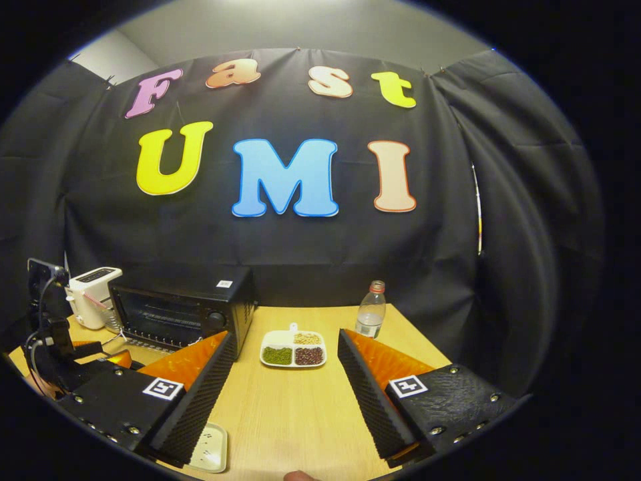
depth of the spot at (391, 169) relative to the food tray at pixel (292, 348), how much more ~23.6 centimetres
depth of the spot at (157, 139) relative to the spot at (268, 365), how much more ~13.6 centimetres
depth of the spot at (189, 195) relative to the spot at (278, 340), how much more ~10.7 centimetres
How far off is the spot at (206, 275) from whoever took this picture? ~46.4 centimetres
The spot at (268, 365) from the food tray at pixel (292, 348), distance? ~7.7 centimetres
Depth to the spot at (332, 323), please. ~59.9 centimetres
